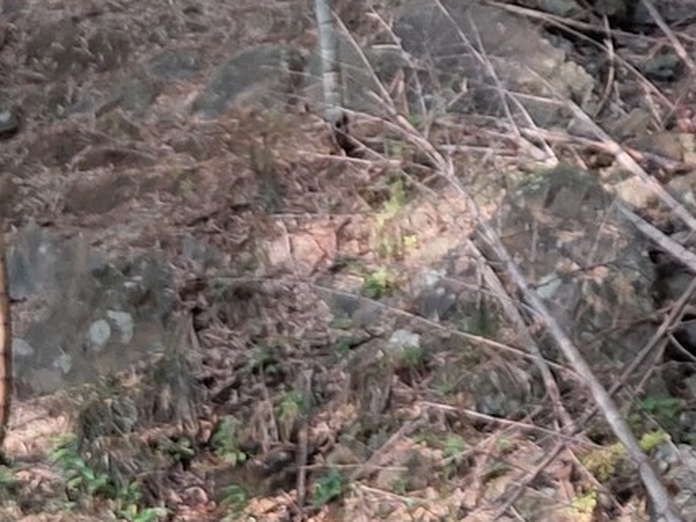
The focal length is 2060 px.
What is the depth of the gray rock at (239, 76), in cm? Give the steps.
Edges: (195, 94), (298, 78)
Real span ≈ 34.2 cm
Span in the image = sqrt((298 - 195)^2 + (94 - 78)^2) = 104 px
Depth = focal length * real span / span in the image = 2060 * 34.2 / 104 = 677.4 cm
